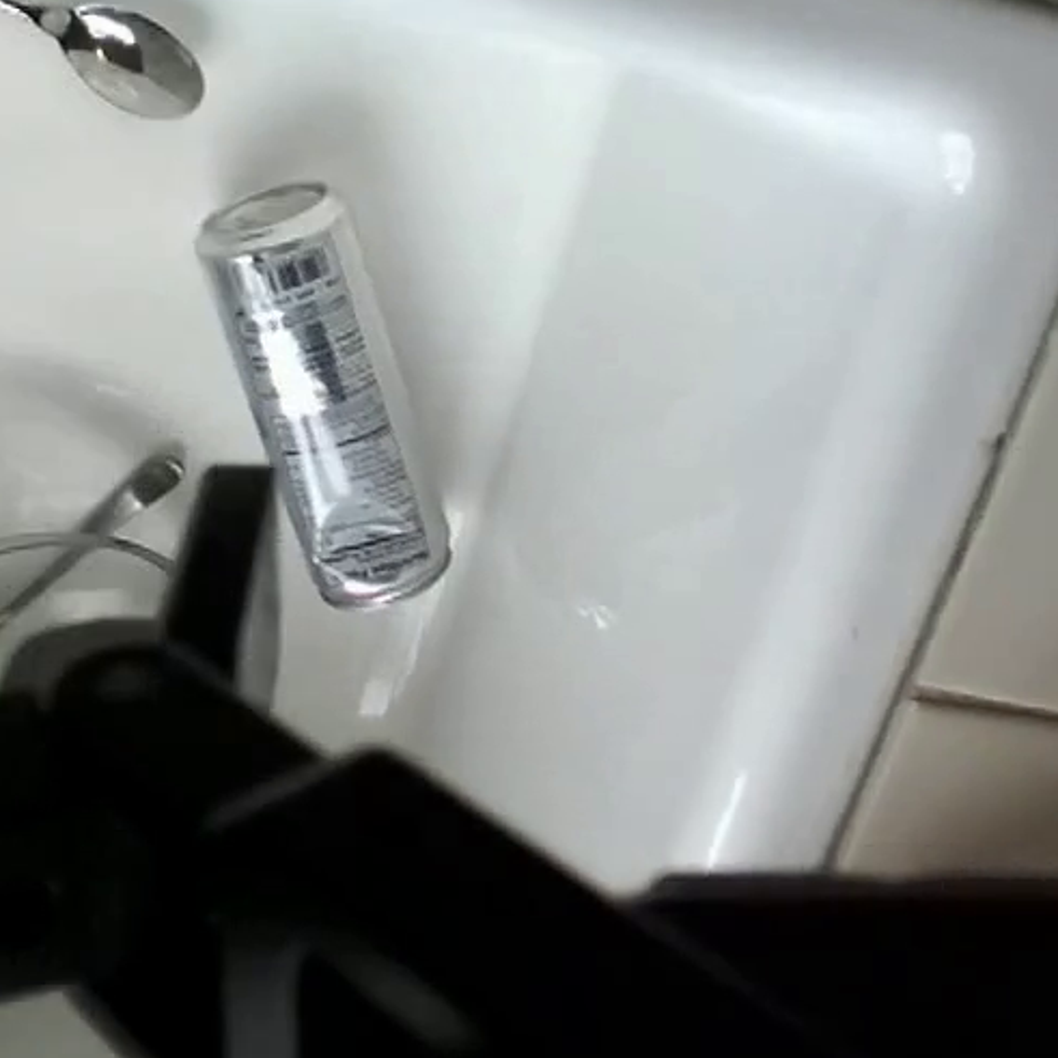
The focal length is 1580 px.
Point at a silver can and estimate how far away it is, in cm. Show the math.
Position in the image: (298, 311)
Opposite edges: (261, 195), (397, 599)
Size in pixels = sqrt((397 - 261)**2 + (599 - 195)**2) = 426 px
Actual size ~ 15.0 cm
Distance = focal length * actual size / size in pixels = 1580 * 15.0 / 426 = 55.6 cm
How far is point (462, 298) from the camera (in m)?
0.54
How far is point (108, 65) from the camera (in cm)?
49.3
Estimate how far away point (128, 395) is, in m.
0.54
